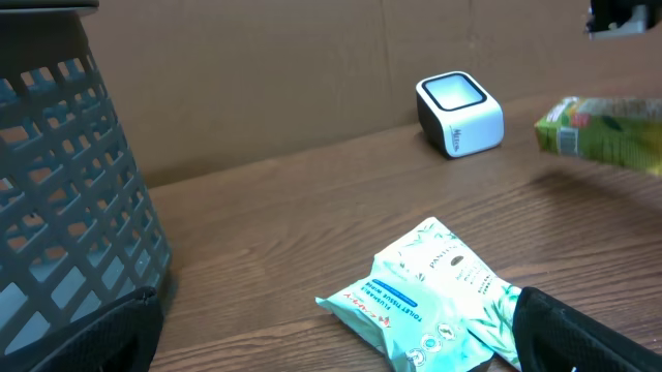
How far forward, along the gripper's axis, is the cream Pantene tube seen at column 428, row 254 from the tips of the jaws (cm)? 17 cm more.
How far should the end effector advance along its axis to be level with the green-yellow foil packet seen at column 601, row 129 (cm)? About 24 cm.
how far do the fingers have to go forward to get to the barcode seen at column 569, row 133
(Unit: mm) Around 259 mm to go.
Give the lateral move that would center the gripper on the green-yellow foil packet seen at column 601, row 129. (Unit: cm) Maybe 26 cm right.
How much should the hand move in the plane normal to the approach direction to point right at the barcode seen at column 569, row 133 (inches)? Shift 10 in right and 1 in down.
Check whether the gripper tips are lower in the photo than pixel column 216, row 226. Yes.
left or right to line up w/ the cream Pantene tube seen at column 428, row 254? Right, as far as I can tell.
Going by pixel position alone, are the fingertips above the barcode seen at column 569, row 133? No.
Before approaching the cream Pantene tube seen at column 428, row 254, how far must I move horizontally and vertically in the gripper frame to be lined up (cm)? Shift 8 cm right and 11 cm down.
